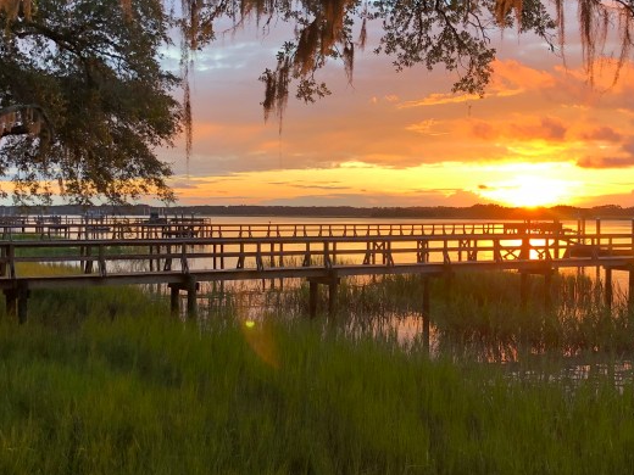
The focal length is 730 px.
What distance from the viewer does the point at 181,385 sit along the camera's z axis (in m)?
8.97

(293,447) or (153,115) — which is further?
(153,115)

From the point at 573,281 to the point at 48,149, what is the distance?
17658mm

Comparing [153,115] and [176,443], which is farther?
[153,115]

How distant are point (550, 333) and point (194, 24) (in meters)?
12.5

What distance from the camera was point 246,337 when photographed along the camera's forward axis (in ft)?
40.7

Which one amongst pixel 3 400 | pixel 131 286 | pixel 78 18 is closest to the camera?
pixel 3 400

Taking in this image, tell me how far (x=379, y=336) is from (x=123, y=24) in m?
11.0

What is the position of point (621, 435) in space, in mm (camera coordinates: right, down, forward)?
(2835, 1849, 6485)

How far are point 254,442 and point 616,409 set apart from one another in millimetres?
3862

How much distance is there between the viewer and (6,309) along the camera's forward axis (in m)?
15.1

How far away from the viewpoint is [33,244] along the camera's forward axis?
14.9 metres

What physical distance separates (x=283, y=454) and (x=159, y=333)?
7046 millimetres

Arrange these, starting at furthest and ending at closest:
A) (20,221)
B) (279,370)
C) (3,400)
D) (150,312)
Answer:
1. (20,221)
2. (150,312)
3. (279,370)
4. (3,400)

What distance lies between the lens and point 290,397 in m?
8.42

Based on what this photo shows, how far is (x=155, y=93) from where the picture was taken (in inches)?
770

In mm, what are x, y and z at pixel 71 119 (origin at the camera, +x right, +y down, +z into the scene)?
(-6021, -2886, 18802)

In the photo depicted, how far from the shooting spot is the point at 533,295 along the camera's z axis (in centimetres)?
2240

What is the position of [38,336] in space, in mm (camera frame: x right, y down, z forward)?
(-4466, 1620, 12188)

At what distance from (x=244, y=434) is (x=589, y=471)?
3.01 meters

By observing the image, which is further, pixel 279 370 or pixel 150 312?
pixel 150 312

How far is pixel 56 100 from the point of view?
18.0 m

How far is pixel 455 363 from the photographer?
34.6 ft
